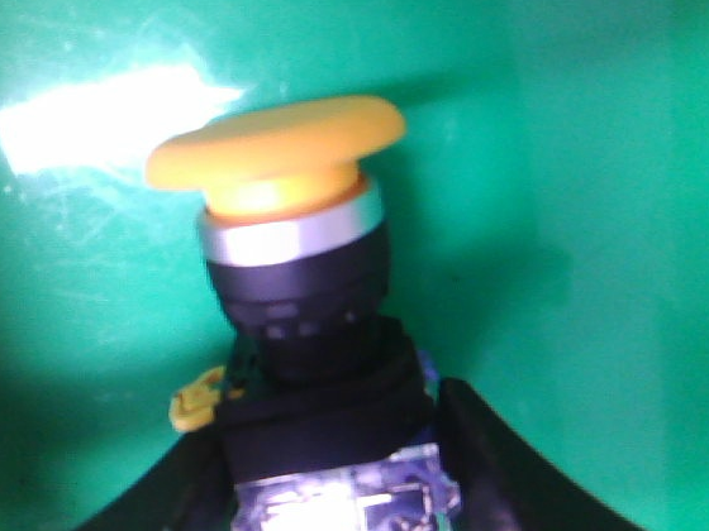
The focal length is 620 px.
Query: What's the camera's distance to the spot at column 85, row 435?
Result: 13.1cm.
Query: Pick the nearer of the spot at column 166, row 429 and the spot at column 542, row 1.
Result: The spot at column 542, row 1.
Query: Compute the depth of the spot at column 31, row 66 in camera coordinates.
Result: 10.6cm.
